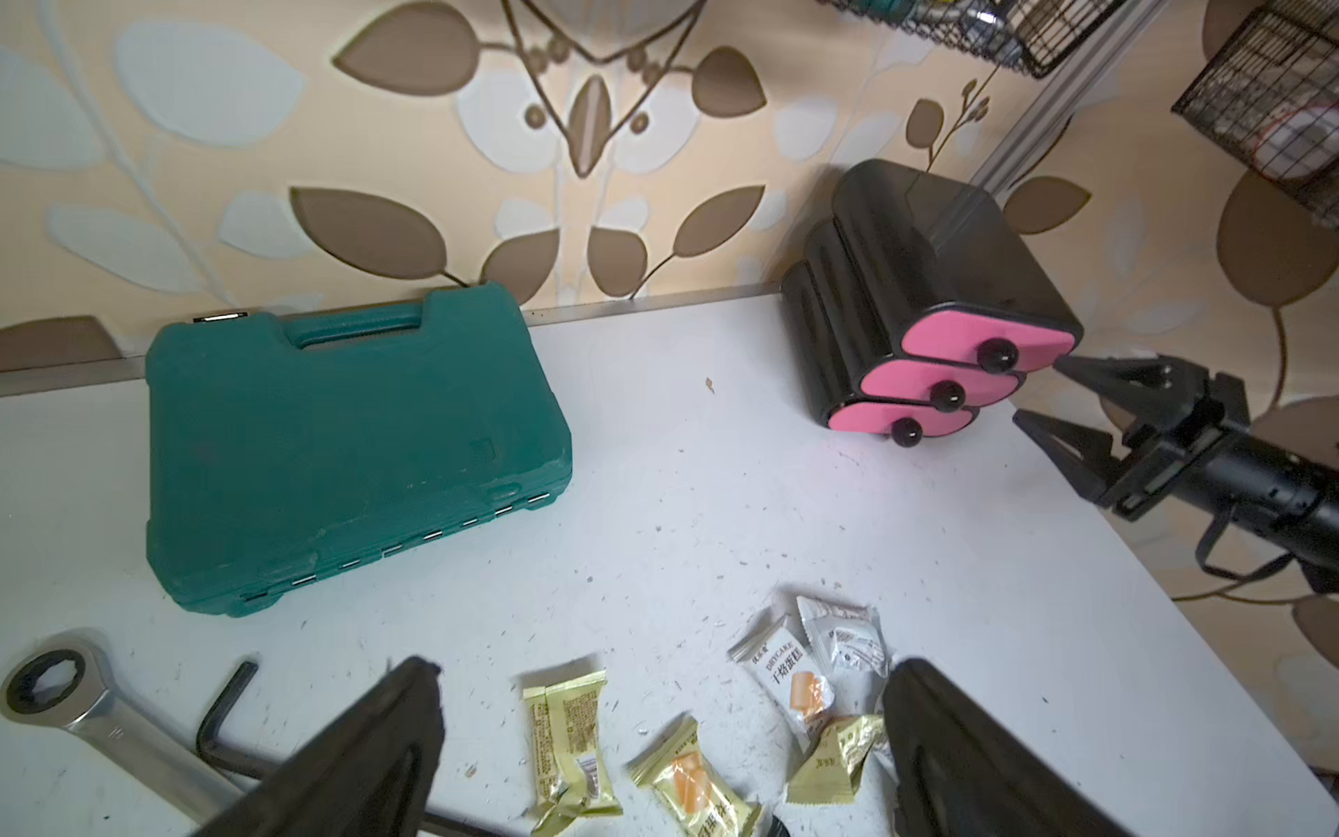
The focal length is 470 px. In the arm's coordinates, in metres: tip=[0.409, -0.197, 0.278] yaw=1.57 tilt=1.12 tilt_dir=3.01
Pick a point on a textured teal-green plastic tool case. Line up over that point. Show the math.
Textured teal-green plastic tool case: at (349, 450)
Going straight down, the gripper lands at: (557, 749)
Gap right in the picture ≈ -0.159 m
Gap up in the picture ≈ 0.149 m
Picture right, in the arm's axes = (cos(yaw), sin(yaw)) = (cos(1.57), sin(1.57)) = (0.001, 1.000)
Picture up, in the arm's axes = (-sin(yaw), cos(yaw)) = (-1.000, 0.001)
Move = gap right × picture right + gap up × picture up = -0.159 × (0.001, 1.000) + 0.149 × (-1.000, 0.001) = (-0.149, -0.159) m
Target = tip + move = (0.409, -0.197) + (-0.149, -0.159) = (0.260, -0.356) m
Length of the move = √((-0.149)² + (-0.159)²) = 0.218 m
Lined up before moving (within 0.02 m)? 0.218 ≥ 0.02, so no
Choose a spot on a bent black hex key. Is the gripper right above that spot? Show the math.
Bent black hex key: at (216, 718)
Going straight down, the gripper lands at: (557, 749)
Gap right in the picture ≈ -0.188 m
Gap up in the picture ≈ 0.011 m
Picture right, in the arm's axes = (cos(yaw), sin(yaw)) = (cos(1.57), sin(1.57)) = (0.001, 1.000)
Picture up, in the arm's axes = (-sin(yaw), cos(yaw)) = (-1.000, 0.001)
Move = gap right × picture right + gap up × picture up = -0.188 × (0.001, 1.000) + 0.011 × (-1.000, 0.001) = (-0.011, -0.188) m
Target = tip + move = (0.409, -0.197) + (-0.011, -0.188) = (0.398, -0.385) m
Length of the move = √((-0.011)² + (-0.188)²) = 0.188 m
Lined up (within 0.02 m)? 0.188 ≥ 0.02, so no
